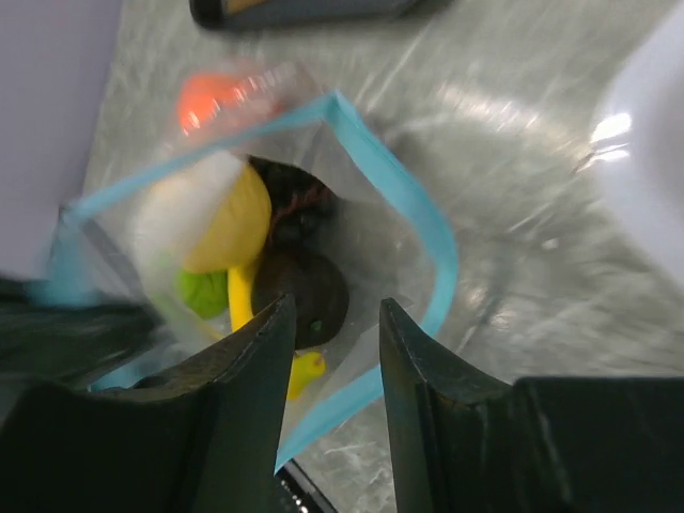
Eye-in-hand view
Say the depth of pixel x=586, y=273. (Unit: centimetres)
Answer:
approx. 21.7 cm
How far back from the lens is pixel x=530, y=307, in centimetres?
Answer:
approx. 23.3 cm
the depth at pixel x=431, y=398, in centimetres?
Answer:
approx. 6.5 cm
